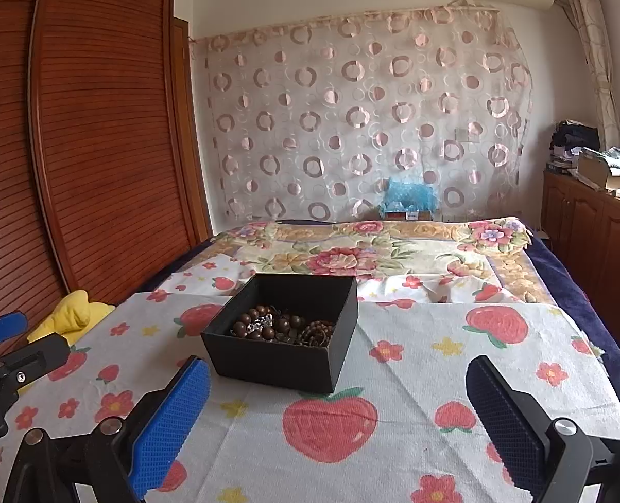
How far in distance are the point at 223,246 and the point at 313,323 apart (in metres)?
1.09

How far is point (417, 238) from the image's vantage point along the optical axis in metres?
1.30

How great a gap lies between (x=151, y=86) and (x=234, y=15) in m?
1.32

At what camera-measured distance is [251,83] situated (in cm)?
201.6

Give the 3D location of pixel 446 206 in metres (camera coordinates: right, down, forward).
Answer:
(0.914, -0.316, 1.996)

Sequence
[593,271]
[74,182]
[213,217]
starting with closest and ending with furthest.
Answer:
1. [74,182]
2. [593,271]
3. [213,217]

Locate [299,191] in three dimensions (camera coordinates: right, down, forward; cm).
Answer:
(-7.5, -42.8, 224.2)

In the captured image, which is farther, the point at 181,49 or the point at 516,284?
the point at 181,49

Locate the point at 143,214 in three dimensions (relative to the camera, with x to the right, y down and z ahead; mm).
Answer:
(-666, -154, 1138)

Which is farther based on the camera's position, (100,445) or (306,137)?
(306,137)

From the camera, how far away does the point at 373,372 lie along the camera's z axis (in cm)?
28.4

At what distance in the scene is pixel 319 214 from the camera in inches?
89.37

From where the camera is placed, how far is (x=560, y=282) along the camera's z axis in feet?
2.68

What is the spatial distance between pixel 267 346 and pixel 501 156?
208.5 cm

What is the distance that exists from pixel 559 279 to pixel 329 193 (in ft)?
5.27

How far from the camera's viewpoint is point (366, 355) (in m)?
0.31

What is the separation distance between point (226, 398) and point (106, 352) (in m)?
0.22

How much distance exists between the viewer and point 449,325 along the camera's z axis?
330 mm

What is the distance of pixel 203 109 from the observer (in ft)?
7.10

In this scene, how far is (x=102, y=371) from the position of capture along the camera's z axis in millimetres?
322

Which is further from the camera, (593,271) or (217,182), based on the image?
(217,182)

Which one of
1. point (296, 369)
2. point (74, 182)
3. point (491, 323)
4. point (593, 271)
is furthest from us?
point (593, 271)

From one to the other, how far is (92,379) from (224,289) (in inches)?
28.80
